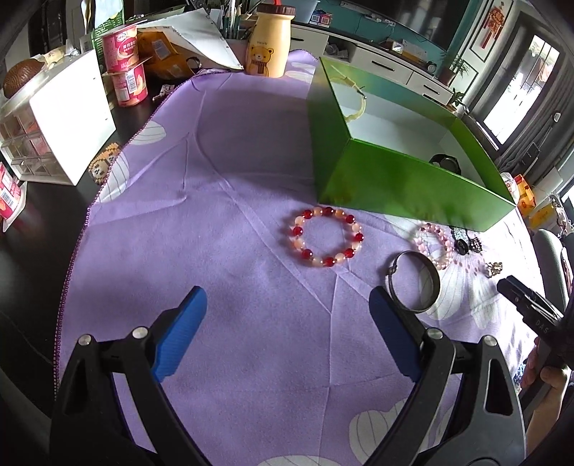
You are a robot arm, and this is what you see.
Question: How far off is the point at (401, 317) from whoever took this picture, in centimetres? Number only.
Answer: 7.7

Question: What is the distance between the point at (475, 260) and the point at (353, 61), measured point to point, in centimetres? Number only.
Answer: 187.5

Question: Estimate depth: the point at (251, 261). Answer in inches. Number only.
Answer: 6.1

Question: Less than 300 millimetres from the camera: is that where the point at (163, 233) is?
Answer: yes

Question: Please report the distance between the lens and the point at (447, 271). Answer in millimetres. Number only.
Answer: 185

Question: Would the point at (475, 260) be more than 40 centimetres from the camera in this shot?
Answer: no

